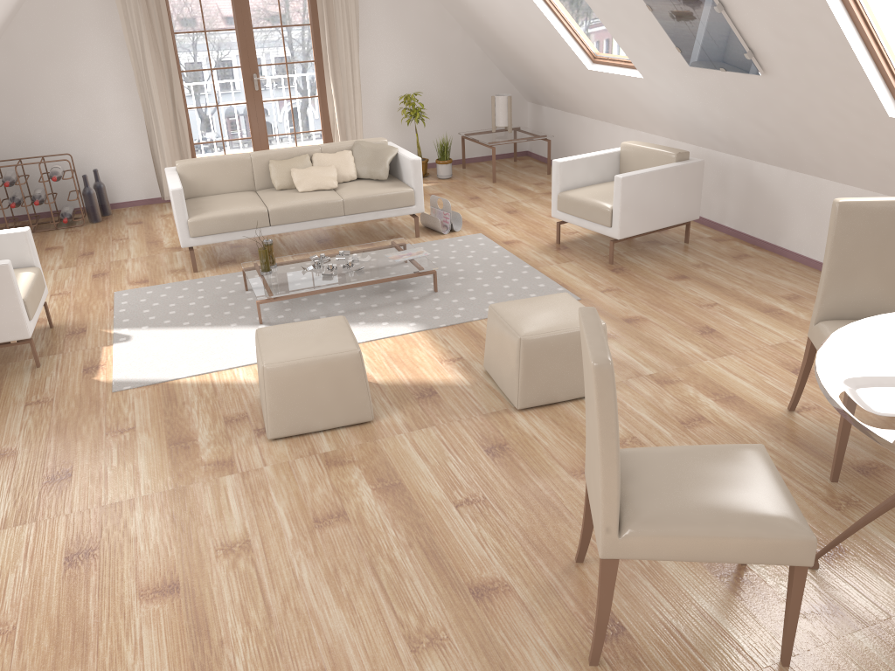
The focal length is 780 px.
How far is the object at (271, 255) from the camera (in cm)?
515.0
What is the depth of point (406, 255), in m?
5.289
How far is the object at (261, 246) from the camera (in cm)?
499.8
